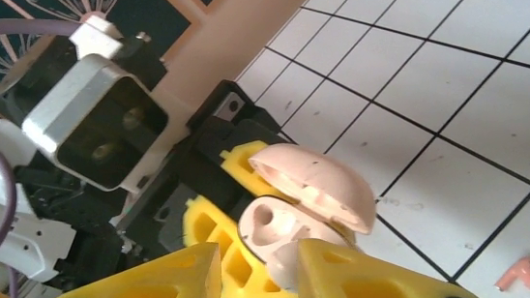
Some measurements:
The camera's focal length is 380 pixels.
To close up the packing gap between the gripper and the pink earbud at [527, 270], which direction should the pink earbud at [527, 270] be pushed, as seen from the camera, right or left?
Left
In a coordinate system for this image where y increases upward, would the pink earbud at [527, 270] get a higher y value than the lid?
No
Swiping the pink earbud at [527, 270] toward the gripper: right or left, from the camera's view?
Left
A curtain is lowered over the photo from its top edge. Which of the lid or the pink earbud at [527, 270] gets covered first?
The lid
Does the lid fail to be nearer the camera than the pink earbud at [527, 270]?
No
